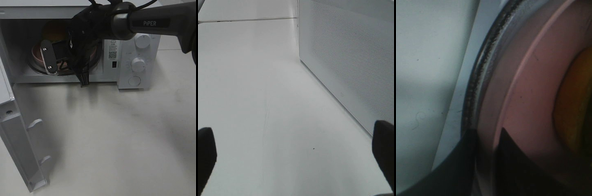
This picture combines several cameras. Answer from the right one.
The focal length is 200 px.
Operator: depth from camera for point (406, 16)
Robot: 14.9 centimetres
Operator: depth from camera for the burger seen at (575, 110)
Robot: 13.9 centimetres
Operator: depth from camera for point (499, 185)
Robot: 9.4 centimetres
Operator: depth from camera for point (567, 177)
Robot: 15.9 centimetres
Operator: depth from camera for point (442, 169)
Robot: 7.5 centimetres
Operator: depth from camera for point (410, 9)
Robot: 14.9 centimetres
